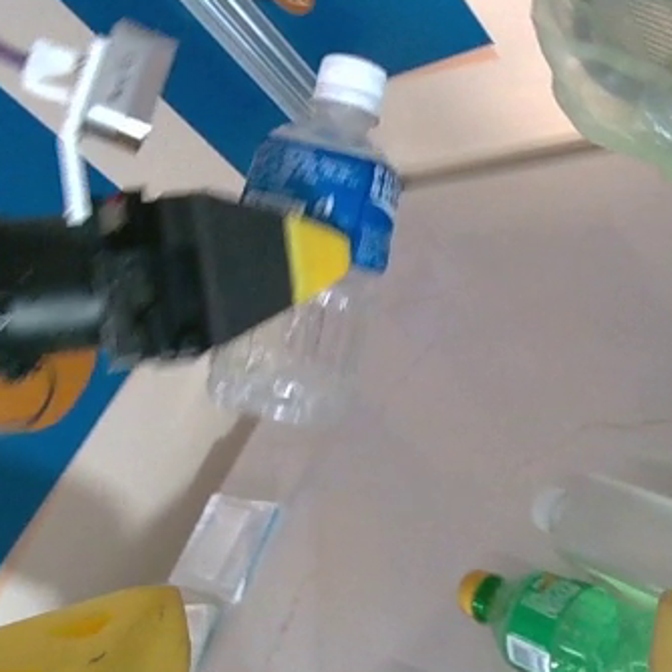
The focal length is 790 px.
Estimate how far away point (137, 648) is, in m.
0.079
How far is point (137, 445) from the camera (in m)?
0.825
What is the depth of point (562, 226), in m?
0.735
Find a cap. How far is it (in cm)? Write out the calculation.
Location: (353, 81)
Edge pixels: (318, 71), (383, 91)
Span in pixels = √((383 − 318)² + (91 − 71)²) = 68 px
Physical span ≈ 3.0 cm
Distance from the camera = focal length × physical span ÷ span in pixels = 790 × 3.0 ÷ 68 = 34.9 cm
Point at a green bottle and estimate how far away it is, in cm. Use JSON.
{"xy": [562, 630], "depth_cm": 42.3}
